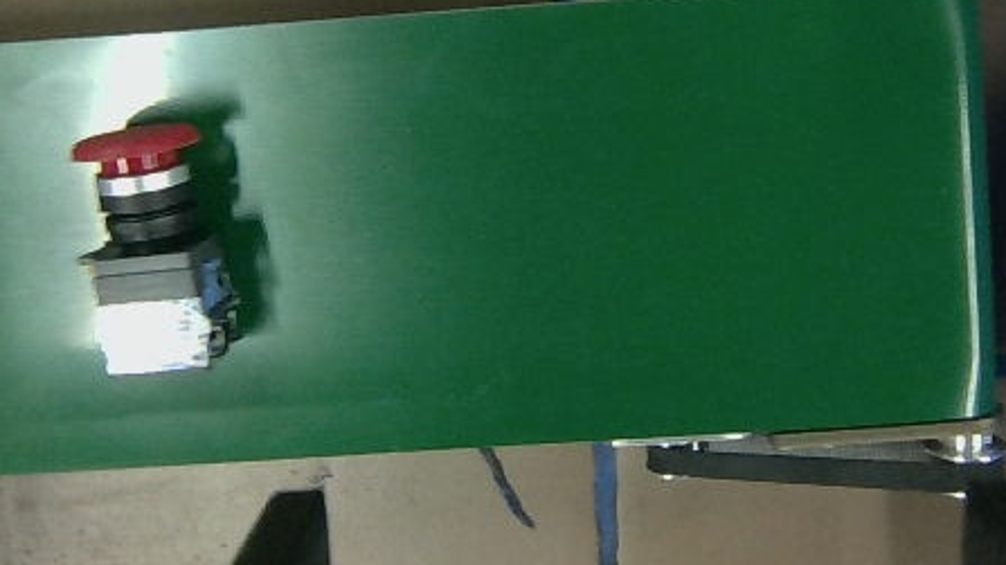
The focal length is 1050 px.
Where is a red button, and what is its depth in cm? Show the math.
Location: (140, 149)
Edge pixels: (72, 157), (191, 145)
Size in the image = √((191 − 72)² + (157 − 145)²) = 120 px
Actual size ≈ 3.7 cm
Distance from the camera = focal length × actual size / size in the image = 1050 × 3.7 / 120 = 32.4 cm
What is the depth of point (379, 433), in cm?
36.1
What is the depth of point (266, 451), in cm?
36.2
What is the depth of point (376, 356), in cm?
35.9
